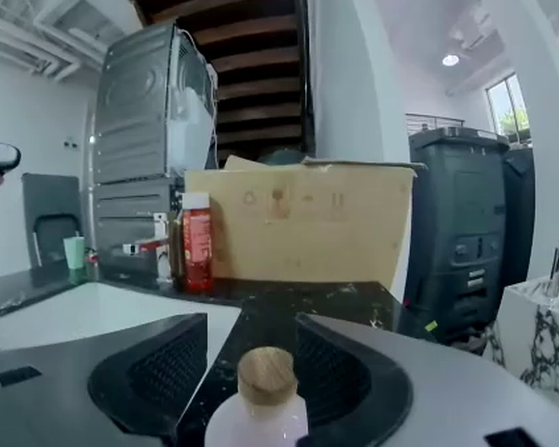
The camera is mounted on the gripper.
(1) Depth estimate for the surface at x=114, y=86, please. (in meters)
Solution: 0.664m.
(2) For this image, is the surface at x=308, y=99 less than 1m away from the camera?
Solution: No.
